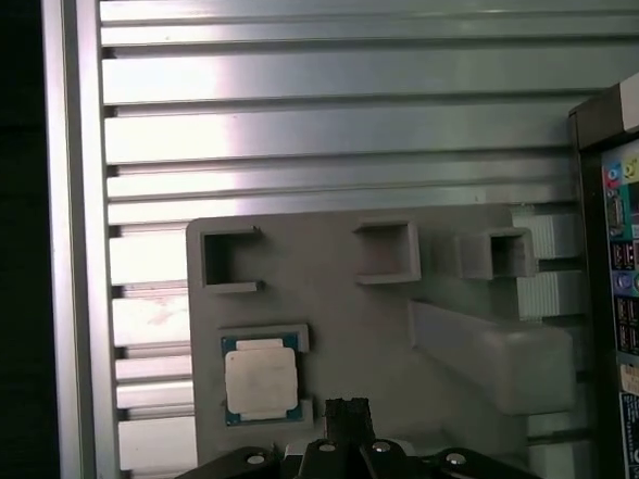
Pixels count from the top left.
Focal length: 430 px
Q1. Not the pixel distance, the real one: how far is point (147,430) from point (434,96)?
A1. approx. 29.5 cm

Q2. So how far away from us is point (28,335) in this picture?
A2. approx. 107.7 cm

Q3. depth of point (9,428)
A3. approx. 105.9 cm

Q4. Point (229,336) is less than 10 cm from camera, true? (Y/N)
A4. N

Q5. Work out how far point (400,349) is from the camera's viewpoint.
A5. approx. 28.2 cm

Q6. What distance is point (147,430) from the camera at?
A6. approx. 27.5 cm

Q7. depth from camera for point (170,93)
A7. approx. 28.8 cm

